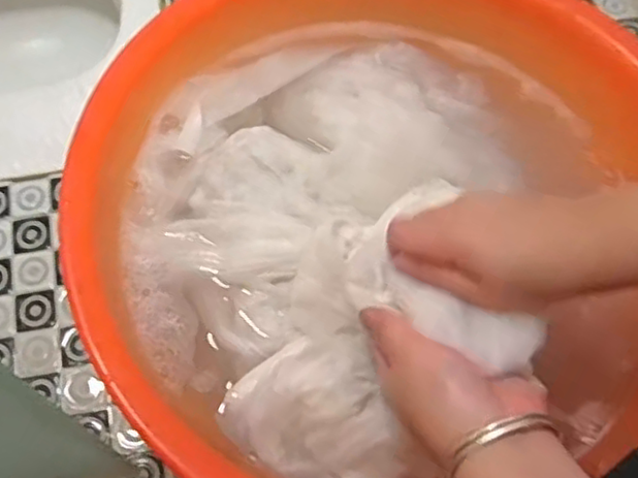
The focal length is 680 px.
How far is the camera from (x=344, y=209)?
54.2 cm

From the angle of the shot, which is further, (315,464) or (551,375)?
(551,375)

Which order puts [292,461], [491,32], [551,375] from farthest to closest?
[491,32], [551,375], [292,461]

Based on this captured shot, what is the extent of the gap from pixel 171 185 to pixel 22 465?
245 mm

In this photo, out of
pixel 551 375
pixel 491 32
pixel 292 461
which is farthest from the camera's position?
pixel 491 32

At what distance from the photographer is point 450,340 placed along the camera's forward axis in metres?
0.419

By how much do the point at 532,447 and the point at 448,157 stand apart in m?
0.268

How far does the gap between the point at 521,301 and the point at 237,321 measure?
0.644ft

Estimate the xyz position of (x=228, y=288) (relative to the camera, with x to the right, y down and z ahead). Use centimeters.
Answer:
(-7.0, 3.7, 52.0)

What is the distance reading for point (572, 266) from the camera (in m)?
0.419

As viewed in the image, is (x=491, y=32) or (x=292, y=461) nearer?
(x=292, y=461)

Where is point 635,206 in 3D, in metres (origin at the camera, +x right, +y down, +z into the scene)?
(0.171, -0.020, 0.413)

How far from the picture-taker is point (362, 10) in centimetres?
61.7

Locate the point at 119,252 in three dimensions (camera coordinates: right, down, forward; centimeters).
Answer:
(-15.2, 1.0, 50.1)

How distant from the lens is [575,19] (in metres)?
0.588

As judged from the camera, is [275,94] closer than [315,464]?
No

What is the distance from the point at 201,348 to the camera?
0.504m

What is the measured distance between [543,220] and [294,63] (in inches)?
11.30

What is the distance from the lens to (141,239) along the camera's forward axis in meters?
0.523

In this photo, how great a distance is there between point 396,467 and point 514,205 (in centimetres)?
18.8

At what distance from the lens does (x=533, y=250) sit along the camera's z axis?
42.4cm

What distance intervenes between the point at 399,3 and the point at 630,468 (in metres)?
0.425

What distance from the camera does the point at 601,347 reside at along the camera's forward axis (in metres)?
0.526
